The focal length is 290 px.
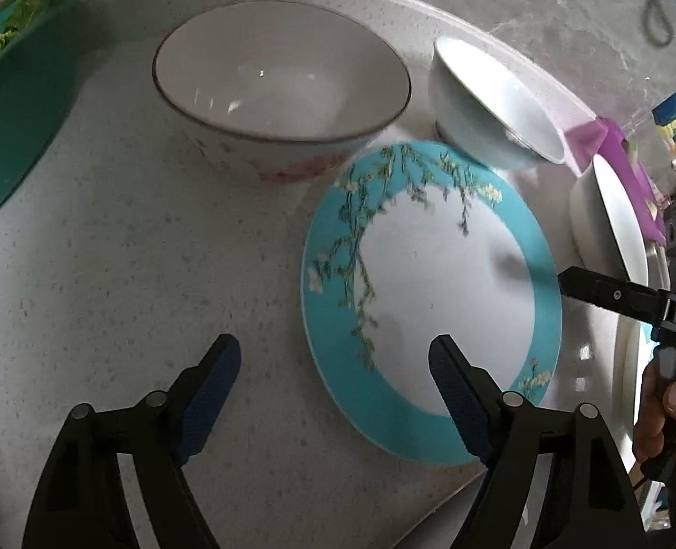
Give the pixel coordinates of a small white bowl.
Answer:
(491, 105)

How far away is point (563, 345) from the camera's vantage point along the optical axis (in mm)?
196

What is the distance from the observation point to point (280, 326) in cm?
13.0

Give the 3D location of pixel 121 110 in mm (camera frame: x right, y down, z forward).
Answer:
(-140, -108, 131)

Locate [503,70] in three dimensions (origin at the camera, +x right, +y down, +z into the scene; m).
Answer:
(0.157, -0.194, 0.196)

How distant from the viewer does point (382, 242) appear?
0.150 m

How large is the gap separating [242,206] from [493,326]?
161 mm

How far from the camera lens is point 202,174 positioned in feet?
0.450

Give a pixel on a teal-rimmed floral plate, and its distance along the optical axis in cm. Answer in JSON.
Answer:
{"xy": [432, 299], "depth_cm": 15.2}

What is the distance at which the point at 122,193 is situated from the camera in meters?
0.121

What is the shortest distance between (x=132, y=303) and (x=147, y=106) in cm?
12.8

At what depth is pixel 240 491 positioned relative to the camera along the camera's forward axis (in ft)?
0.336

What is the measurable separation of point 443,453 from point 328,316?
9.0 centimetres

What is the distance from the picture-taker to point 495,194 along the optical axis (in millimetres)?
189

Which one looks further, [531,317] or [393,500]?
[531,317]

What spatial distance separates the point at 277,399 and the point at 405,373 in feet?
0.202

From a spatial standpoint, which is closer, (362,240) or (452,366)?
(452,366)

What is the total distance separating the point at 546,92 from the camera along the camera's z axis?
0.290m

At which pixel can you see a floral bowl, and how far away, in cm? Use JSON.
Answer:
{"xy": [280, 86], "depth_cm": 16.6}

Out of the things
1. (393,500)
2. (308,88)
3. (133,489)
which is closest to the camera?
(133,489)
